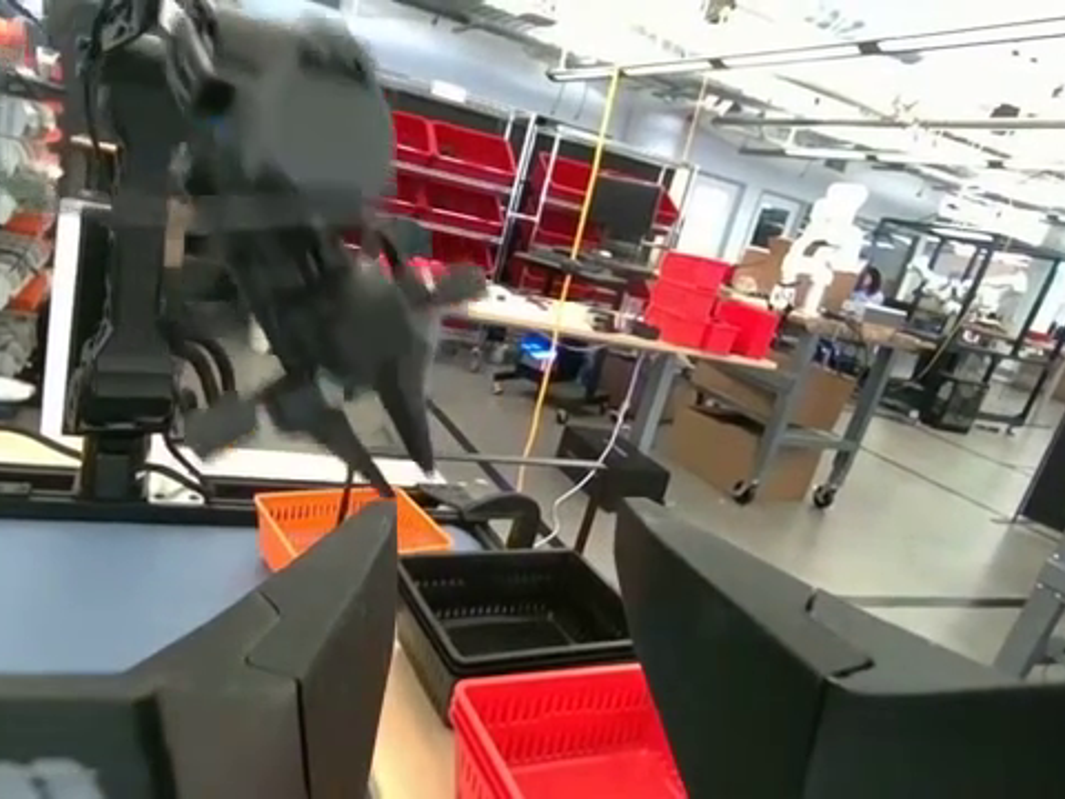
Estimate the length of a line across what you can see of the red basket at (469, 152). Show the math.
True size ≈ 51.8 cm
Edges: (433, 144), (515, 164)
Apparent size = sqrt((515 - 433)^2 + (164 - 144)^2) = 84 px
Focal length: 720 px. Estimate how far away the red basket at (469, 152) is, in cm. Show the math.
Depth = focal length * true size / apparent size = 720 * 51.8 / 84 = 444.0 cm
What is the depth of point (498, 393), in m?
4.23
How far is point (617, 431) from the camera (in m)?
3.33
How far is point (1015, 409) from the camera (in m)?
5.28
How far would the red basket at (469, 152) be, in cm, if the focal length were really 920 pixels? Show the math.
Depth = focal length * true size / apparent size = 920 * 51.8 / 84 = 567.3 cm
